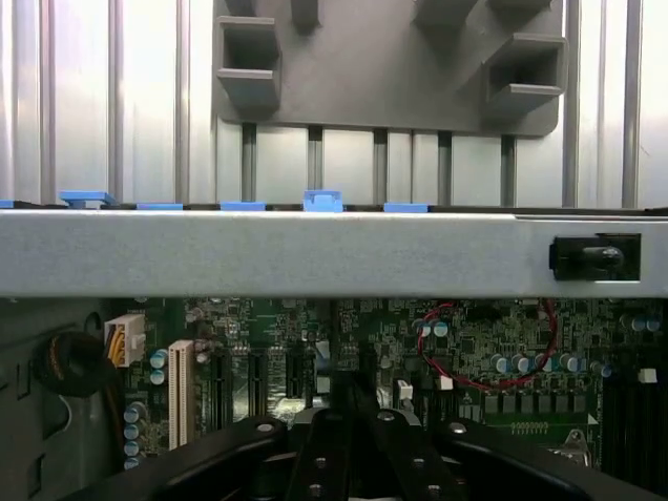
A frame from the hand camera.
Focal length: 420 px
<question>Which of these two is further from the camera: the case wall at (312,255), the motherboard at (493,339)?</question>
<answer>The motherboard.</answer>
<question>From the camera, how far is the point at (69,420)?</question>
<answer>0.182m.</answer>
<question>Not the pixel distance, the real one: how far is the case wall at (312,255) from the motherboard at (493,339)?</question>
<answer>0.189m.</answer>
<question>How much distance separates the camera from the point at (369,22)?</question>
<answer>0.247m.</answer>
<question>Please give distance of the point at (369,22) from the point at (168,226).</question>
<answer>0.219m.</answer>
